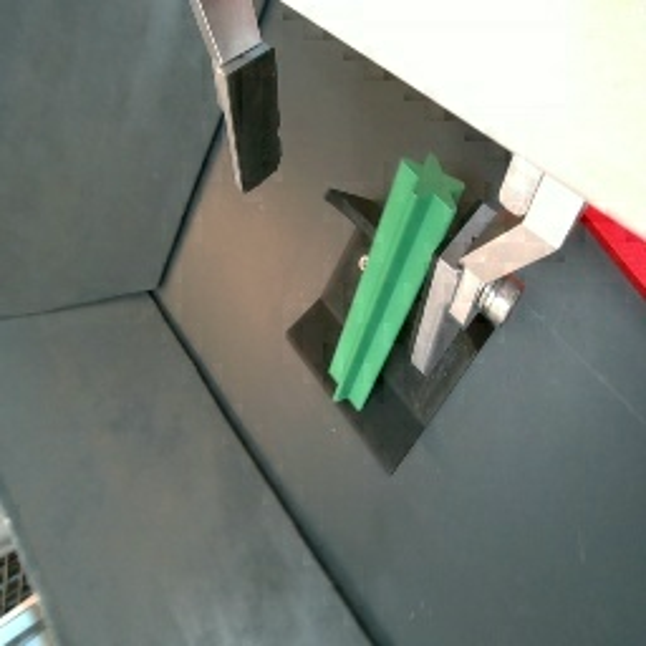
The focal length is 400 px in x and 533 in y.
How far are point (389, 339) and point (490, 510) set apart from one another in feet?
0.45

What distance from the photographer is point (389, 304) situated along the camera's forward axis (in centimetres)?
24.2

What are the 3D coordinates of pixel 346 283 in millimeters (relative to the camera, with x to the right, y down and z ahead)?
(26, -24, 331)

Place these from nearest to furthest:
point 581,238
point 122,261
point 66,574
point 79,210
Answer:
1. point 581,238
2. point 66,574
3. point 79,210
4. point 122,261

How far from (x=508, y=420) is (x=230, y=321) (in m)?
0.27

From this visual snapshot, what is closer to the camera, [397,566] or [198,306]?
[397,566]

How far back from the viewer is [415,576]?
0.33 metres

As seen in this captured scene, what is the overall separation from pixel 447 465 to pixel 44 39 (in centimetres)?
44.0

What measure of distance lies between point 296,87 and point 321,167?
6.0 cm

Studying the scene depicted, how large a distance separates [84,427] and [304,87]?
0.34 meters

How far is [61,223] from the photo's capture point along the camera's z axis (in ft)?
1.36

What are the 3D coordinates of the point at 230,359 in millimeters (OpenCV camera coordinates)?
(-89, 29, 416)

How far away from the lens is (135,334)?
0.45 metres

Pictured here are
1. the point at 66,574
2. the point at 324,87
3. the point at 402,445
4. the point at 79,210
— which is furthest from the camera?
the point at 79,210

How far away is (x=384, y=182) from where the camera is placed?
1.031 feet

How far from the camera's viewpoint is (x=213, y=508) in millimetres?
384

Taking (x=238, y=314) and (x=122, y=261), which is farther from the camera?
(x=122, y=261)

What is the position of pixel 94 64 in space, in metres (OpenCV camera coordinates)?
(-0.202, -0.177, 0.356)

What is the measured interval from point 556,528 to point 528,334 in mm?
104

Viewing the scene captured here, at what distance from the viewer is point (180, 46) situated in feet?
1.17

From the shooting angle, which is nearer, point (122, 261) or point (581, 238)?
point (581, 238)

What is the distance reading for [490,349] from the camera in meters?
0.28

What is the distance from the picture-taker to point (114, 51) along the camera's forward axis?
353 millimetres
